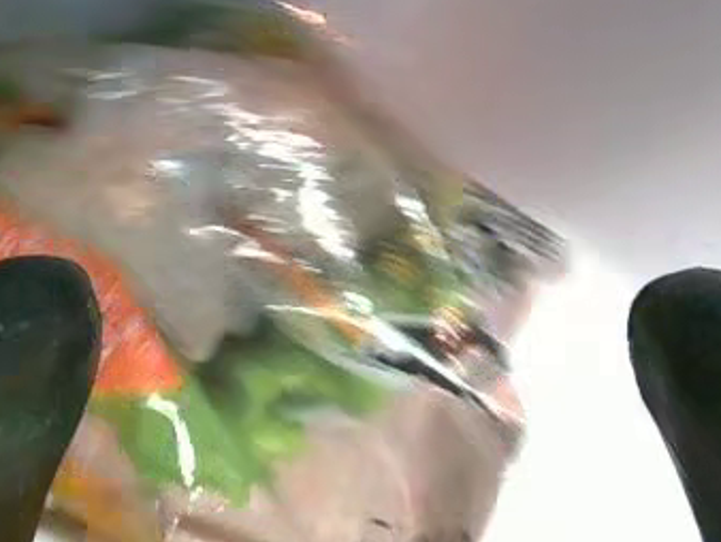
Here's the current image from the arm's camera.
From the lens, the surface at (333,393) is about 14 centimeters away.
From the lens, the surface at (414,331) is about 15 centimeters away.
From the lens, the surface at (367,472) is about 14 centimeters away.
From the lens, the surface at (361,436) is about 14 centimeters away.
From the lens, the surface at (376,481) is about 14 centimeters away.
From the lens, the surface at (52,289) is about 9 centimeters away.
